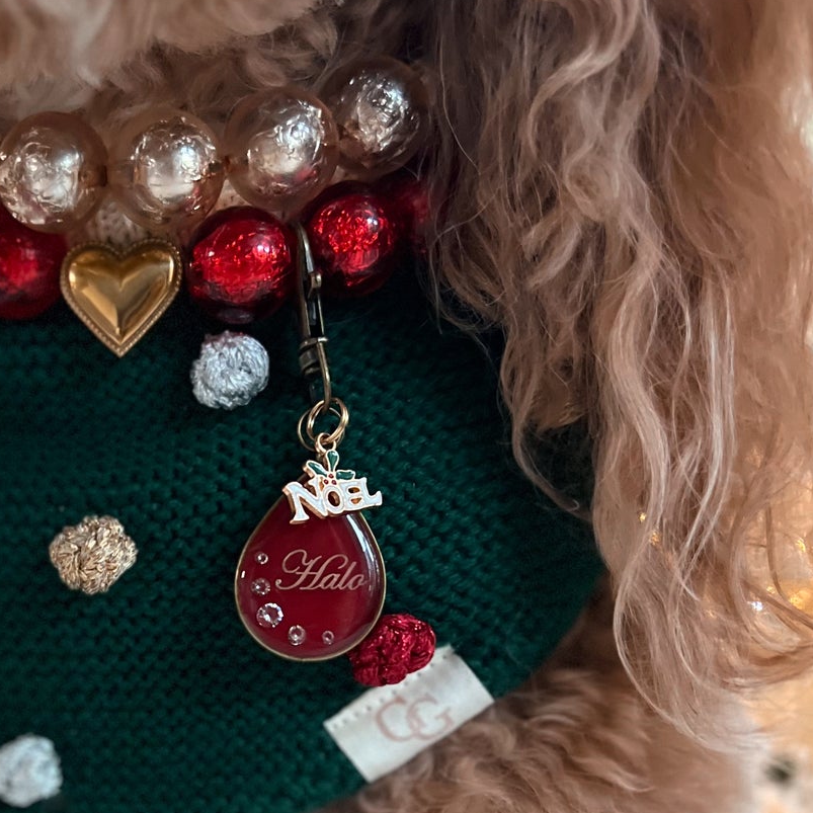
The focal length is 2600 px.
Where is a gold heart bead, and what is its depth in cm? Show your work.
Location: (122, 289)
Edges: (67, 301), (180, 277)
Apparent span = √((180 - 67)² + (301 - 277)²) = 116 px
Actual span ≈ 2.0 cm
Depth = focal length × actual span / apparent span = 2600 × 2.0 / 116 = 44.8 cm
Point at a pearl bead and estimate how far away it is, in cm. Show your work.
Location: (281, 149)
Edges: (271, 213), (290, 88)
Apparent span = √((290 - 271)² + (213 - 88)²) = 126 px
Actual span ≈ 2.1 cm
Depth = focal length × actual span / apparent span = 2600 × 2.1 / 126 = 43.3 cm
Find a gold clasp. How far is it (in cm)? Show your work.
Location: (315, 355)
Edges: (301, 223), (322, 457)
Apparent span = √((322 - 301)² + (457 - 223)²) = 235 px
Actual span ≈ 3.9 cm
Depth = focal length × actual span / apparent span = 2600 × 3.9 / 235 = 43.1 cm
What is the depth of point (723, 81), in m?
0.422
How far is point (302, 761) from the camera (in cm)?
44.1
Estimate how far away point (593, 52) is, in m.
0.414
